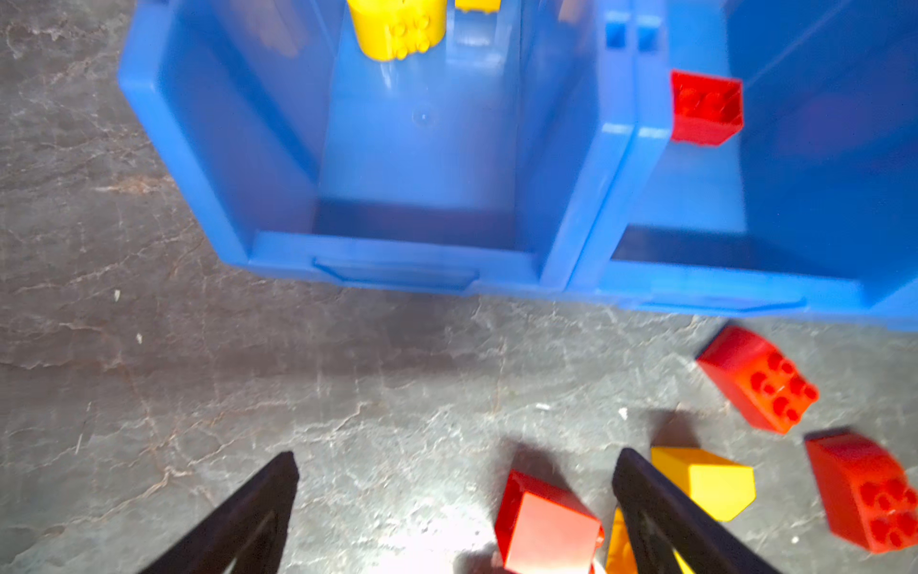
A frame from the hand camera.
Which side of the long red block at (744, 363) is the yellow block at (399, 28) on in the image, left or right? Left.
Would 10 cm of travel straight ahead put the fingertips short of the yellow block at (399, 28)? Yes.
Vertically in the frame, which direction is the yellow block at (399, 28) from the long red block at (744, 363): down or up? Up.
